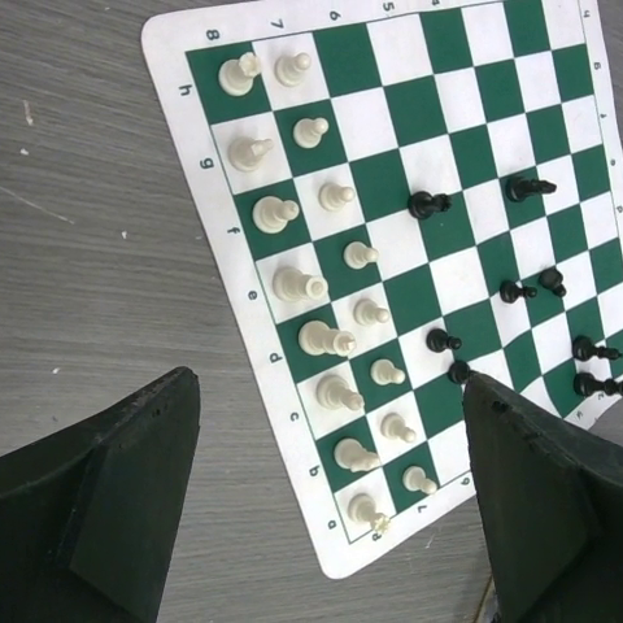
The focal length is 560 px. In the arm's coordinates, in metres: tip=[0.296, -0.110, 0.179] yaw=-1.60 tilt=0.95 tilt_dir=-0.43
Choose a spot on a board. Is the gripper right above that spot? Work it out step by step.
Board: pixel (458, 91)
Spot straight below the gripper: (184, 341)
Error right in the picture ≈ 0.175 m
Error up in the picture ≈ 0.155 m
Picture right, in the arm's axes = (cos(yaw), sin(yaw)) = (cos(-1.60), sin(-1.60)) = (-0.029, -1.000)
Picture up, in the arm's axes = (-sin(yaw), cos(yaw)) = (1.000, -0.029)
Move = error right * picture right + error up * picture up = 0.175 * (-0.029, -1.000) + 0.155 * (1.000, -0.029) = (0.150, -0.179) m
New position = tip + move = (0.296, -0.110) + (0.150, -0.179) = (0.446, -0.289) m
Distance to move = sqrt(0.150^2 + (-0.179)^2) = 0.234 m
Lined up (within 0.02 m)? 0.234 >= 0.02, so no
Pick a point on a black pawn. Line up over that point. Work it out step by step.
Black pawn: pixel (428, 204)
Spot straight below the gripper: (184, 341)
Error right in the picture ≈ 0.143 m
Error up in the picture ≈ 0.079 m
Picture right, in the arm's axes = (cos(yaw), sin(yaw)) = (cos(-1.60), sin(-1.60)) = (-0.029, -1.000)
Picture up, in the arm's axes = (-sin(yaw), cos(yaw)) = (1.000, -0.029)
Move = error right * picture right + error up * picture up = 0.143 * (-0.029, -1.000) + 0.079 * (1.000, -0.029) = (0.075, -0.145) m
New position = tip + move = (0.296, -0.110) + (0.075, -0.145) = (0.371, -0.255) m
Distance to move = sqrt(0.075^2 + (-0.145)^2) = 0.163 m
Lined up before moving (within 0.02 m)? 0.163 >= 0.02, so no
